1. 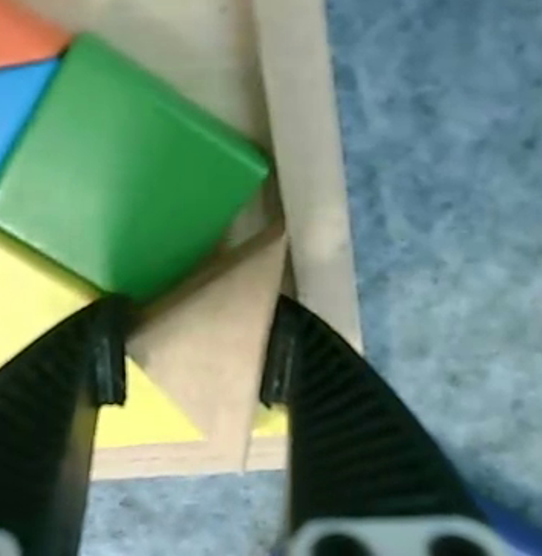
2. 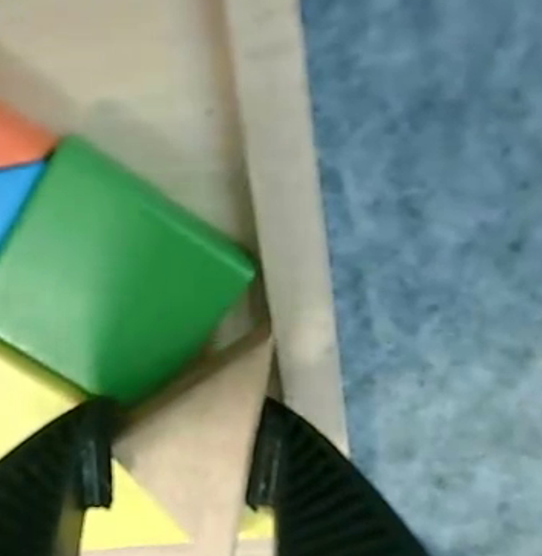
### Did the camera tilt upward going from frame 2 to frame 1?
no

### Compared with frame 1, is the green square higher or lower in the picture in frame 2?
lower

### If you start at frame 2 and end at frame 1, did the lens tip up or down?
down

